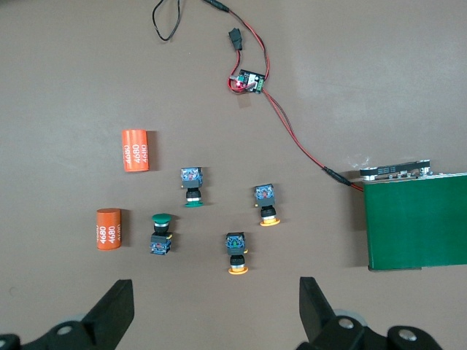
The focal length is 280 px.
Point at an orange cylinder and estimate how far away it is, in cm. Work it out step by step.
Position in the image: (107, 227)
Opposite edges: (108, 208), (108, 249)
Size in the image = 249 − 208 = 41 px
Real size ≈ 8.3 cm
Depth = focal length × real size / size in the image = 280 × 8.3 / 41 = 56.7 cm
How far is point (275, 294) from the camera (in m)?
0.579
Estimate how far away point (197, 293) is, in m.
0.599
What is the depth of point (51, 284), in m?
0.639
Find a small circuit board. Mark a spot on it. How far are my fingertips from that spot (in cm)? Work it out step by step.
Where the fingertips would meet: pixel (218, 285), depth ≈ 16.4 cm
Small circuit board: pixel (246, 78), depth ≈ 52.7 cm
Forward = object depth − fingertip depth = 52.7 − 16.4 = 36.3 cm
Right of the fingertips ≈ 3.1 cm
Down from the fingertips ≈ -24.9 cm
Total distance = √(forward² + right² + down²) = √(36.3² + 3.1² + (-24.9)²) = 44.1 cm
